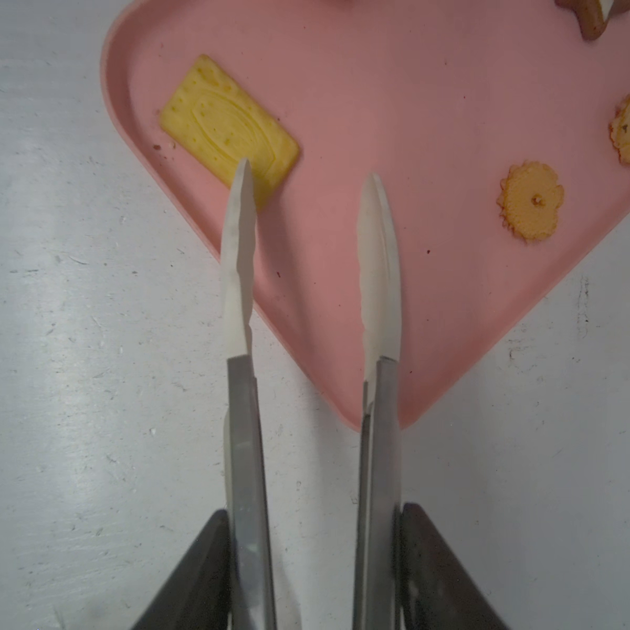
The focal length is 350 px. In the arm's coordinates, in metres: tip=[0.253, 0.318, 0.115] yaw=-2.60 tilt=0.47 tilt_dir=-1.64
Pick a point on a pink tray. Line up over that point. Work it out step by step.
Pink tray: at (431, 93)
Going straight down, the gripper lands at: (309, 532)
Error right in the picture ~ 0.098 m
Error up in the picture ~ 0.164 m
Picture right, in the arm's axes = (cos(yaw), sin(yaw)) = (cos(-2.60), sin(-2.60)) = (-0.857, -0.516)
Picture up, in the arm's axes = (-sin(yaw), cos(yaw)) = (0.516, -0.857)
Move = error right * picture right + error up * picture up = 0.098 * (-0.857, -0.516) + 0.164 * (0.516, -0.857) = (0.001, -0.191) m
Target = tip + move = (0.253, 0.318) + (0.001, -0.191) = (0.254, 0.127) m
Length of the move = sqrt(0.001**2 + (-0.191)**2) = 0.191 m
Lined up already (within 0.02 m)? 0.191 >= 0.02, so no
